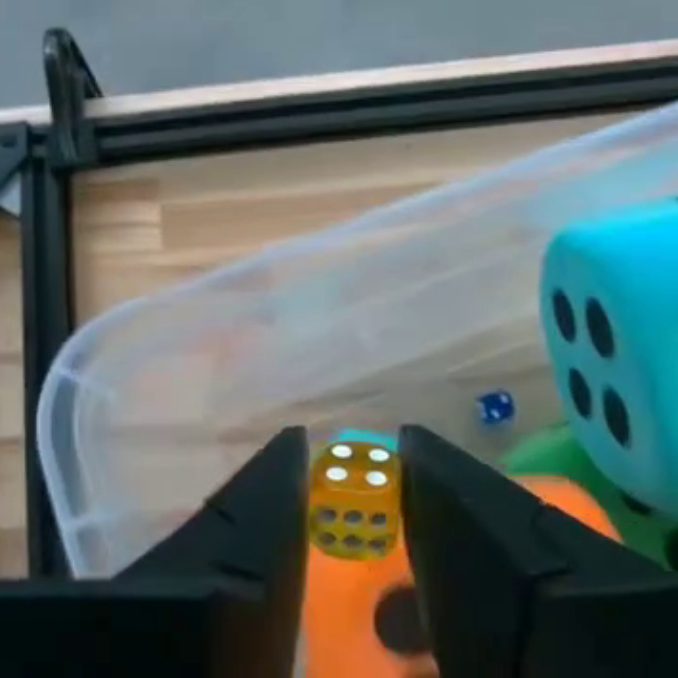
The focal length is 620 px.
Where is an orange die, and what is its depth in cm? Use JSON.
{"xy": [356, 468], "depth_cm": 9.7}
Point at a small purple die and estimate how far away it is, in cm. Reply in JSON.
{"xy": [495, 403], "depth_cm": 30.1}
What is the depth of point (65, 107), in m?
0.31
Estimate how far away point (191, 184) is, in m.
0.34
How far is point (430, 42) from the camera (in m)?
1.29
